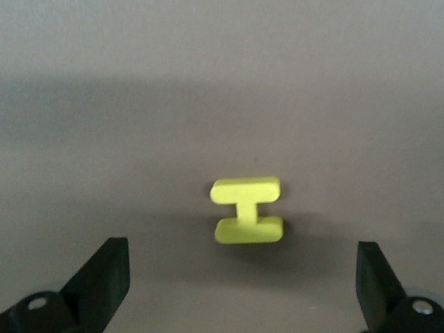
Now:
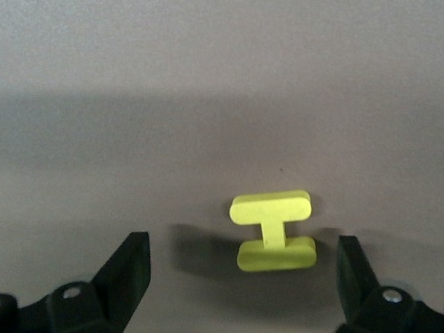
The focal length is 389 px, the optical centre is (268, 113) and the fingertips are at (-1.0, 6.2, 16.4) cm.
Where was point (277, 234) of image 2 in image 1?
[250, 213]
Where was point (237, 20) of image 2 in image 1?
[233, 15]
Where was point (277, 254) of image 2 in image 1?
[249, 230]
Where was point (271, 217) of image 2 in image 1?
[245, 198]
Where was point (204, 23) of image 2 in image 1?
[199, 20]
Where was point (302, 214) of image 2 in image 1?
[271, 197]
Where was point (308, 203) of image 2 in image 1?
[277, 188]
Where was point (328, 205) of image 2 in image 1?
[295, 191]
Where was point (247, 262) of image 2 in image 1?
[223, 236]
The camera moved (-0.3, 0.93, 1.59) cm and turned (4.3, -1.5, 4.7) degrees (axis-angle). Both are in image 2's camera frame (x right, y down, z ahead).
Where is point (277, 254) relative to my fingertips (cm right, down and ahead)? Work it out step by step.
In image 1: (249, 230)
Lens distortion: small
With the camera's turn undone = (249, 230) rotated by (-4.3, 1.5, -4.7) degrees = (270, 263)
Disparity in y = 263 - 254 = 9 px, too small to triangulate
Depth by eye ≈ 15.2 cm
Right of the camera = (x - centre x) * depth / focal length = (277 - 268) * 15.2 / 389 = 0.4 cm
Down from the camera = (y - centre y) * depth / focal length = (254 - 113) * 15.2 / 389 = 5.5 cm
Offset = (right, down, depth) - fingertips = (0.4, 5.5, 15.2) - (-1.0, 6.2, 16.4) = (1.4, -0.7, -1.2) cm
Between the fingers? yes
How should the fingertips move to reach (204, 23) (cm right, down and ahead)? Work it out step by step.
In image 1: (199, 20)
Lens distortion: small
With the camera's turn undone = (199, 20) rotated by (-4.3, 1.5, -4.7) degrees = (204, 56)
Disparity in y = 56 - 23 = 33 px
Pixels from centre = 56 - 113 = -57 px
Depth = (focal length * move down - pixels from centre * move ahead) / disparity = (389 * 0.93 - (-57) * 1.59) / 33 = (361.77 - (-90.63)) / 33 = 452.4 / 33 = 13.7 cm
Right of the camera = (x - centre x) * depth / focal length = (204 - 268) * 13.7 / 389 = -2.3 cm
Down from the camera = (y - centre y) * depth / focal length = (23 - 113) * 13.7 / 389 = -3.2 cm
Offset = (right, down, depth) - fingertips = (-2.3, -3.2, 13.7) - (-1.0, 6.2, 16.4) = (-1.3, -9.4, -2.7) cm
Between the fingers? no
